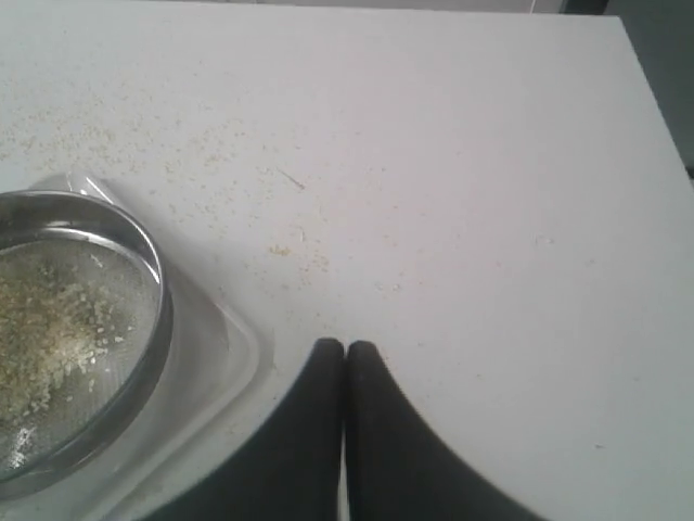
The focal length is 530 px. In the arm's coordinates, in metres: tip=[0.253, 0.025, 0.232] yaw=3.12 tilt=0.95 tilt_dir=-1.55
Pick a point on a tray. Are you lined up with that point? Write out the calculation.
Tray: at (213, 363)
Where the gripper would land if lowered vertically: (356, 513)
Offset right in the image: about -0.095 m
Offset up in the image: about 0.088 m
Image right, in the arm's axes = (cos(yaw), sin(yaw)) = (cos(3.12), sin(3.12)) = (-1.000, 0.022)
Image up, in the arm's axes = (-sin(yaw), cos(yaw)) = (-0.022, -1.000)
Move = offset right * image right + offset up * image up = -0.095 * (-1.000, 0.022) + 0.088 * (-0.022, -1.000) = (0.093, -0.090) m
New position = tip + move = (0.253, 0.025) + (0.093, -0.090) = (0.346, -0.065) m
Distance to move = sqrt(0.093^2 + (-0.090)^2) = 0.129 m
Lined up (within 0.02 m)? 0.129 >= 0.02, so no
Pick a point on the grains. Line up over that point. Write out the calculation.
Grains: at (53, 326)
Where the gripper would land if lowered vertically: (356, 513)
Offset right in the image: about -0.194 m
Offset up in the image: about 0.104 m
Image right, in the arm's axes = (cos(yaw), sin(yaw)) = (cos(3.12), sin(3.12)) = (-1.000, 0.022)
Image up, in the arm's axes = (-sin(yaw), cos(yaw)) = (-0.022, -1.000)
Move = offset right * image right + offset up * image up = -0.194 * (-1.000, 0.022) + 0.104 * (-0.022, -1.000) = (0.192, -0.108) m
New position = tip + move = (0.253, 0.025) + (0.192, -0.108) = (0.445, -0.083) m
Distance to move = sqrt(0.192^2 + (-0.108)^2) = 0.220 m
Lined up before moving (within 0.02 m)? 0.220 >= 0.02, so no
